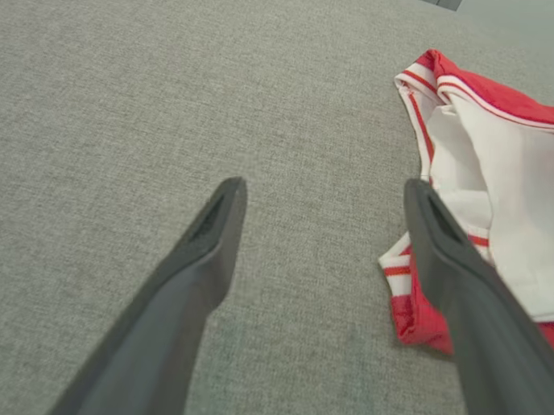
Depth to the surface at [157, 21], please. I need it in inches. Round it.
10 inches
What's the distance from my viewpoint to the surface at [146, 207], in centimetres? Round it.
17 centimetres
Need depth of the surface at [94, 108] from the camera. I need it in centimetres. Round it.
19 centimetres
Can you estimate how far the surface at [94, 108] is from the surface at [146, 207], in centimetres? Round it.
6 centimetres
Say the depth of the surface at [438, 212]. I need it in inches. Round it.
3 inches
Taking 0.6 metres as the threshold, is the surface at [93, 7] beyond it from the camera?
no
